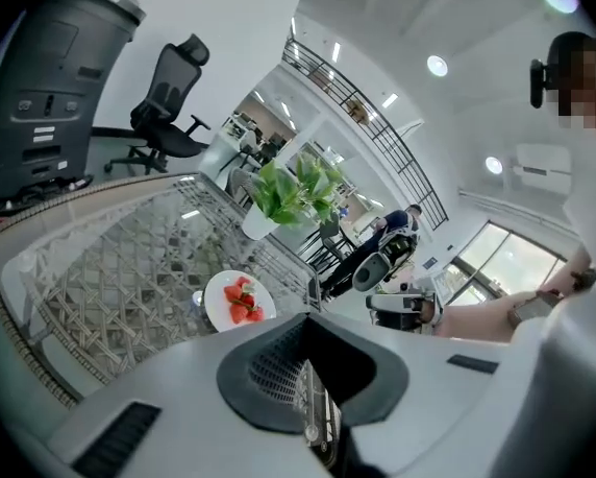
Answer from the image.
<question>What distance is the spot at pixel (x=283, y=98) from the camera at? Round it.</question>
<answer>428 cm</answer>
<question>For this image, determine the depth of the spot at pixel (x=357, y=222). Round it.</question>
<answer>546 cm</answer>
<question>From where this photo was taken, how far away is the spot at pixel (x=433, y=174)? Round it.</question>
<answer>397 cm</answer>
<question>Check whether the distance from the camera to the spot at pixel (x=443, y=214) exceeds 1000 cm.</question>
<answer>Nope</answer>
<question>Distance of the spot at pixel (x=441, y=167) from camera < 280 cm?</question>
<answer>Nope</answer>
